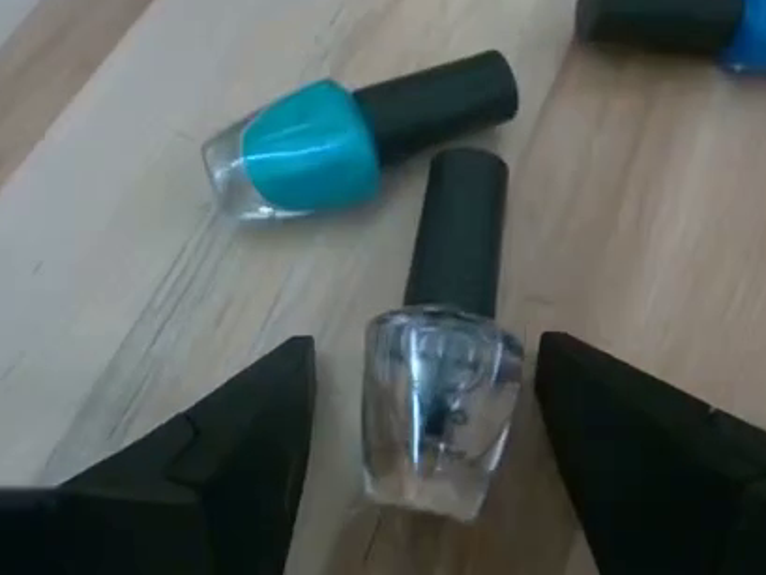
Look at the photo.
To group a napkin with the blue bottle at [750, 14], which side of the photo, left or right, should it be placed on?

right

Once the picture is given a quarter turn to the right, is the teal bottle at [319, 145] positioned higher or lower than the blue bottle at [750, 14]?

higher

